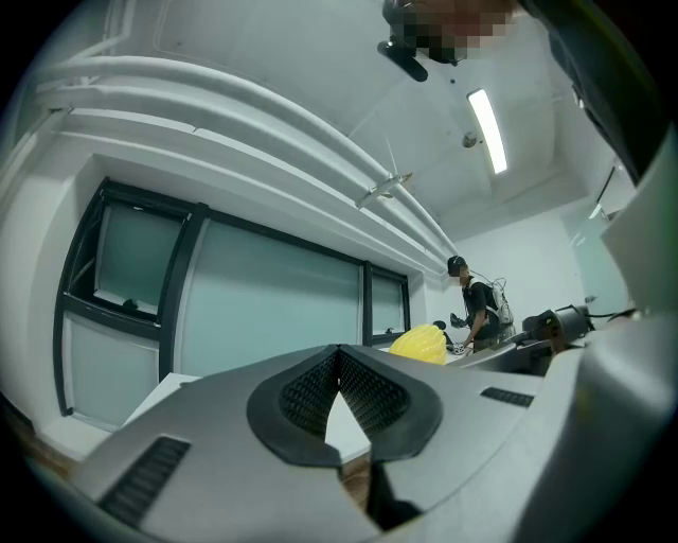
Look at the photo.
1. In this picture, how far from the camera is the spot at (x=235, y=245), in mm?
1022 mm
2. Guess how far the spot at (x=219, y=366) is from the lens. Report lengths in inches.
30.5 in
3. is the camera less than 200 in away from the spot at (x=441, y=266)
yes
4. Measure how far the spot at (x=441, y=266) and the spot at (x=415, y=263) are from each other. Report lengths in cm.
87.7 cm
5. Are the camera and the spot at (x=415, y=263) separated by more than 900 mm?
yes
